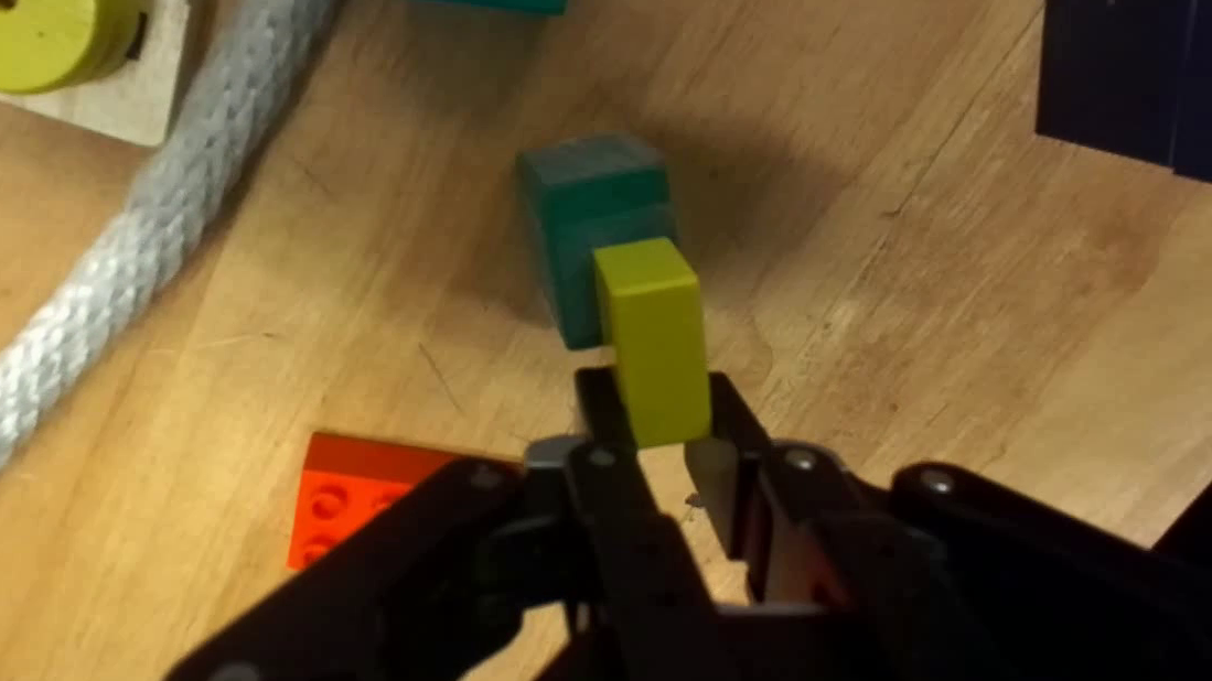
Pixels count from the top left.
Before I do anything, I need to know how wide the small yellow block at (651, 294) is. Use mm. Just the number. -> 16
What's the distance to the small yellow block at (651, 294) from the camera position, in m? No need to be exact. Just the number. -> 0.15
